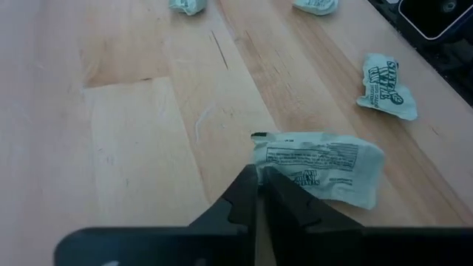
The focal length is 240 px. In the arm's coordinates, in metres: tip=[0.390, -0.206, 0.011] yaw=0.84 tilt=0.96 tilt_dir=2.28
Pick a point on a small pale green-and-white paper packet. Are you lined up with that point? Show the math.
Small pale green-and-white paper packet: at (332, 162)
Spot straight below the gripper: (260, 176)
Gap right in the image ≈ 0.028 m
Gap up in the image ≈ 0.003 m
Image right, in the arm's axes = (cos(yaw), sin(yaw)) = (cos(0.84), sin(0.84)) = (0.667, 0.745)
Image up, in the arm's axes = (-sin(yaw), cos(yaw)) = (-0.745, 0.667)
Move = gap right · image right + gap up · image up = 0.028 · (0.667, 0.745) + 0.003 · (-0.745, 0.667) = (0.016, 0.023) m
Target = tip + move = (0.390, -0.206) + (0.016, 0.023) = (0.406, -0.183) m
Distance to move = √(0.016² + 0.023²) = 0.028 m
Lined up (within 0.02 m)? 0.028 ≥ 0.02, so no
